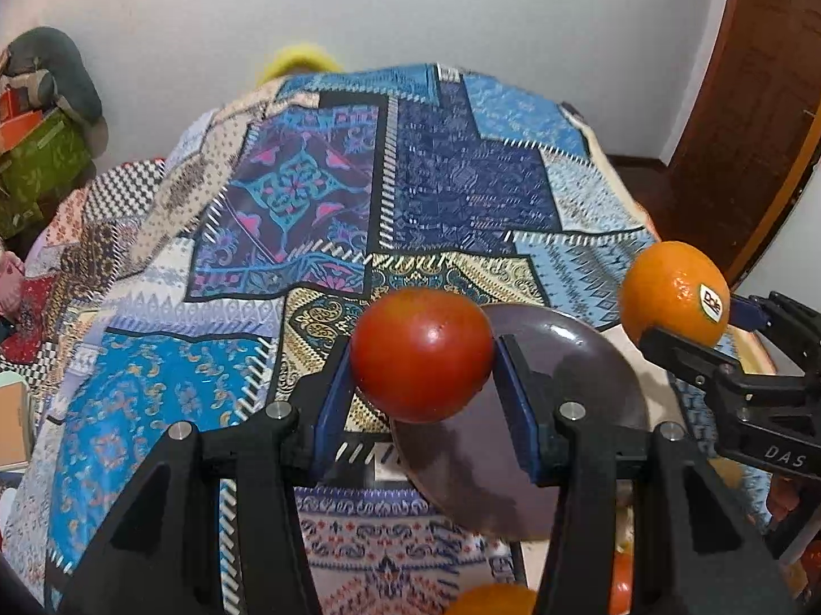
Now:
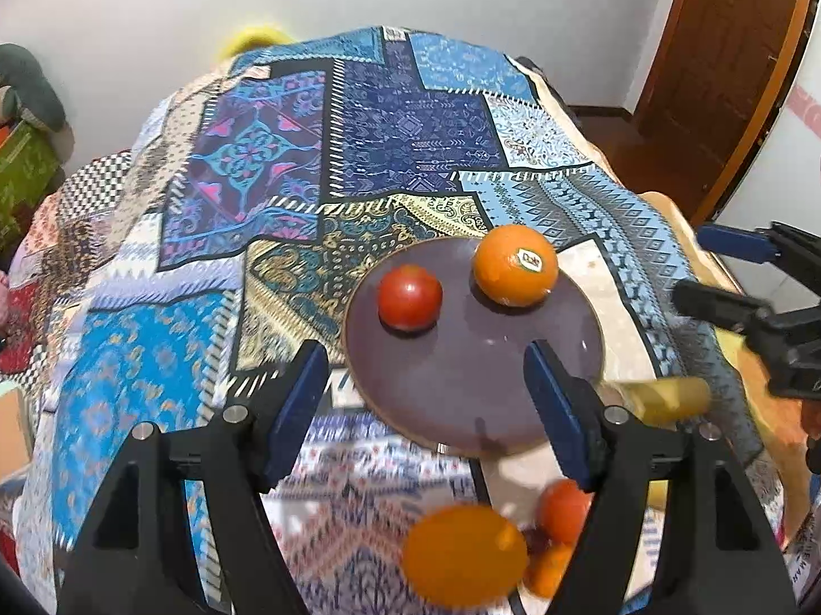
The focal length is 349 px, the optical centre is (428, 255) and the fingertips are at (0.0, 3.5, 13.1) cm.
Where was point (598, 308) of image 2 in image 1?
[644, 385]
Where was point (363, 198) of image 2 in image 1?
[413, 252]
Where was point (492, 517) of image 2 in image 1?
[527, 592]
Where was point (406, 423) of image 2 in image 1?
[448, 495]
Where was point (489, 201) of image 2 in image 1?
[542, 266]
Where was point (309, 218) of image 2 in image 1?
[356, 269]
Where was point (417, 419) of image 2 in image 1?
[460, 492]
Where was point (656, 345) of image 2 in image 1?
[695, 425]
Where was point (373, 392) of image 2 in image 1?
[416, 463]
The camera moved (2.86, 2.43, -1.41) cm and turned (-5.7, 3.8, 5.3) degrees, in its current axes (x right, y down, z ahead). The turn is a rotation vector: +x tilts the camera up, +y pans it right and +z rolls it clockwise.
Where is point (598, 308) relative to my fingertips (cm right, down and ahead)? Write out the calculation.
In image 1: (644, 385)
Lens distortion: too large to triangulate
Depth ≈ 27.0 cm
Right of the camera ≈ 14.5 cm
Down from the camera ≈ 4.5 cm
From the fingertips = (right, down, depth) − fingertips = (14.5, 4.5, 27.0) − (0.0, 3.5, 13.1) = (14.5, 1.0, 13.9) cm
Between the fingers? no
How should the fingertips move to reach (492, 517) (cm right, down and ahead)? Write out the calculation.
In image 1: (527, 592)
Lens distortion: too large to triangulate
Depth ≈ 13.7 cm
Right of the camera ≈ 3.2 cm
Down from the camera ≈ 13.2 cm
From the fingertips = (right, down, depth) − fingertips = (3.2, 13.2, 13.7) − (0.0, 3.5, 13.1) = (3.2, 9.7, 0.6) cm
Between the fingers? no
